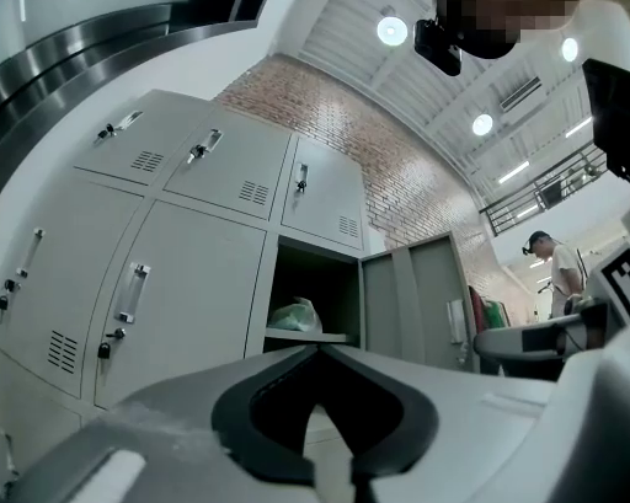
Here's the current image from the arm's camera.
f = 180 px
- the bag seen at (x=295, y=317) camera range: 1.5 feet
- farther object (the surface at (x=347, y=76) | the surface at (x=164, y=333)): the surface at (x=347, y=76)
- closer: the surface at (x=471, y=197) or the surface at (x=420, y=164): the surface at (x=420, y=164)
- shallower of the surface at (x=215, y=252) and the surface at (x=338, y=81): the surface at (x=215, y=252)
- real distance the surface at (x=471, y=197) to the bag seen at (x=295, y=317): 16.9 feet
- depth reading for the surface at (x=410, y=144): 8.8 feet
- Euclidean distance the surface at (x=215, y=252) to the surface at (x=164, y=333): 0.6 feet
